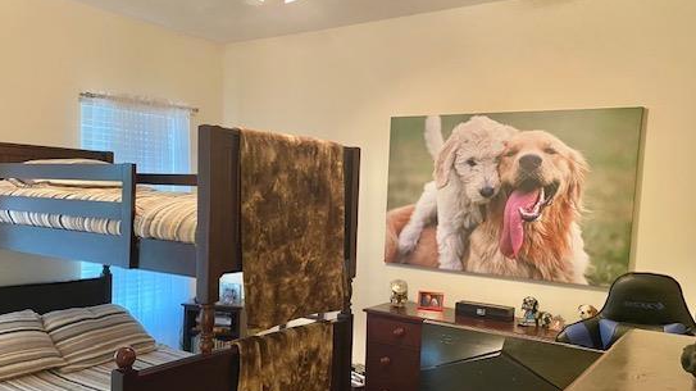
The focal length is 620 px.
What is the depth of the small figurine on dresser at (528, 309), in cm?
343.8
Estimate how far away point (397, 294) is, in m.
3.873
